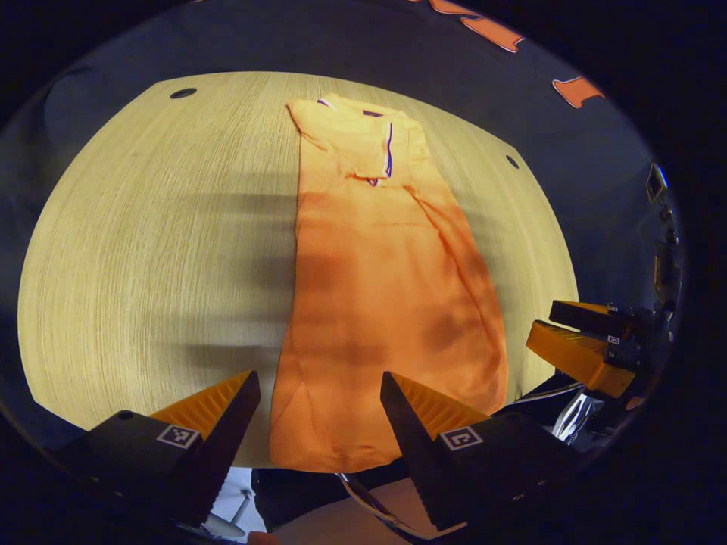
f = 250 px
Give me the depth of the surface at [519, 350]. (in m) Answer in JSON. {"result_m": 0.313}
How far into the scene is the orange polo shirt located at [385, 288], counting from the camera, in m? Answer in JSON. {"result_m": 0.251}
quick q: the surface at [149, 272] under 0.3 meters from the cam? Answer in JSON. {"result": true}
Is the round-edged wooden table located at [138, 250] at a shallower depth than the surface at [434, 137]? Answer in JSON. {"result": true}
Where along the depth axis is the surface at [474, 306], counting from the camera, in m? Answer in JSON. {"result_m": 0.289}
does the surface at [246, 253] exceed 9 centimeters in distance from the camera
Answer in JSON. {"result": true}
